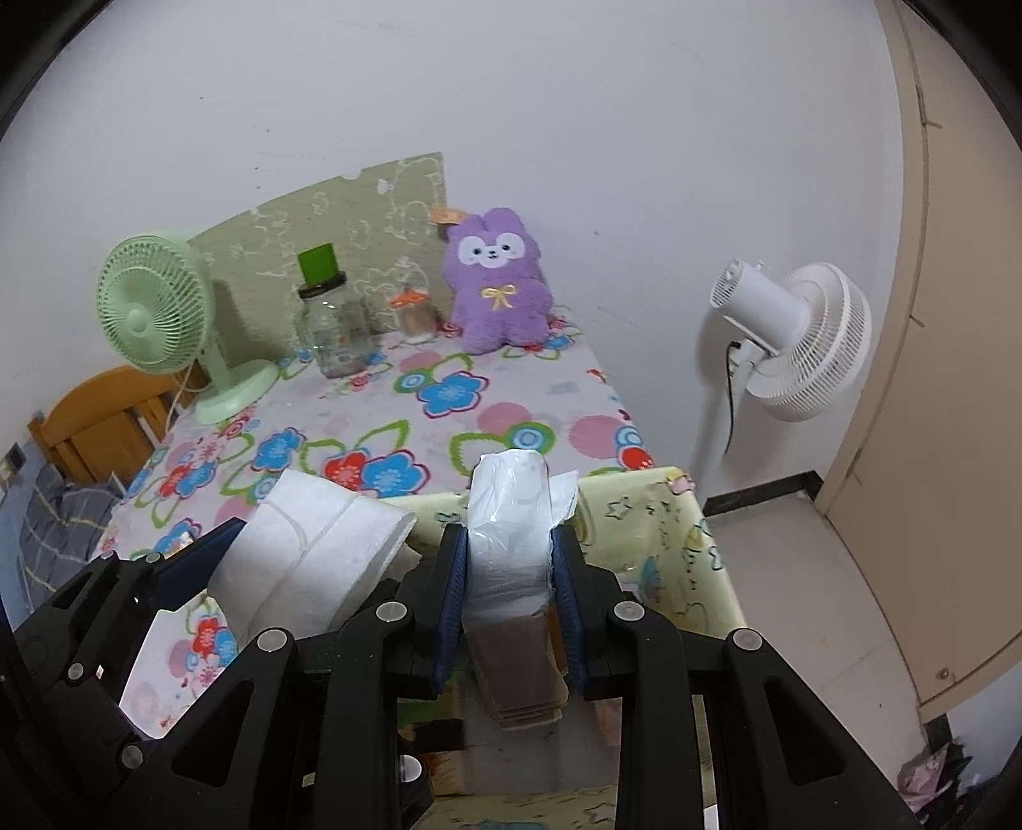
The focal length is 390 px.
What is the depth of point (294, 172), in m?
0.445
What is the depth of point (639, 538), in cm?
20.7
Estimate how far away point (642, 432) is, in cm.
82.7
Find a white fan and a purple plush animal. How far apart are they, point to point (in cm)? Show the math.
White fan: pixel (807, 327), depth ~ 46.0 cm
Purple plush animal: pixel (491, 260), depth ~ 48.5 cm
Difference across the image ~ 48.7 cm
Depth difference = 48.5 - 46.0 = 2.5 cm
Straight-line distance = sqrt(difference across the image**2 + depth difference**2) = sqrt(48.7**2 + 2.5**2) = 48.8 cm
